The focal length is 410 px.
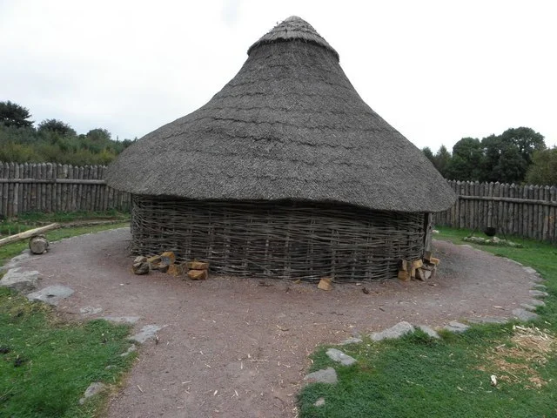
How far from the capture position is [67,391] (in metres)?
3.32

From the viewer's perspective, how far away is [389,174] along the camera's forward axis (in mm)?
6812

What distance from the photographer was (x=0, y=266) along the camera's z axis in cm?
708

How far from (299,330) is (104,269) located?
13.1 ft

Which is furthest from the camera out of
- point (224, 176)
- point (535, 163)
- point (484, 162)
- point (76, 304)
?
point (484, 162)

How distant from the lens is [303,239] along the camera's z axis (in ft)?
20.8

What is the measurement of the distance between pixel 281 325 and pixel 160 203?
3466mm

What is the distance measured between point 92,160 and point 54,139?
637cm

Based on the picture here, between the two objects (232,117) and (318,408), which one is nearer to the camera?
(318,408)

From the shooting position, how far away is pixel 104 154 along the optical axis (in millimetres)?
19094

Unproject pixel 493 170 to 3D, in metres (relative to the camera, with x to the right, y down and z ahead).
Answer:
(18.00, -3.25, 34.03)

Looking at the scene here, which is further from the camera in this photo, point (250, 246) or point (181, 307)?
point (250, 246)

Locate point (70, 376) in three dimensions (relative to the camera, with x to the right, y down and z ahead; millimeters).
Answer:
(-1804, 1456, 3525)

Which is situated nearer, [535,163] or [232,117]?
[232,117]

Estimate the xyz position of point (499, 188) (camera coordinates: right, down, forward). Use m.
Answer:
(7.40, -0.68, 13.55)

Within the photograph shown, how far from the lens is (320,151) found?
669cm

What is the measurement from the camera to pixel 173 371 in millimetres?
3703

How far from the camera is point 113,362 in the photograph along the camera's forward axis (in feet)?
12.3

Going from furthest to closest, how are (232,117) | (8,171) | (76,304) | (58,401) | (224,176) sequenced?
(8,171) > (232,117) > (224,176) > (76,304) > (58,401)

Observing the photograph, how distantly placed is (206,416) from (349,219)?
157 inches

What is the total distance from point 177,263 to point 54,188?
8.28 m

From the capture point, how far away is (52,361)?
12.5 feet

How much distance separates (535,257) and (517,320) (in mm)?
5680
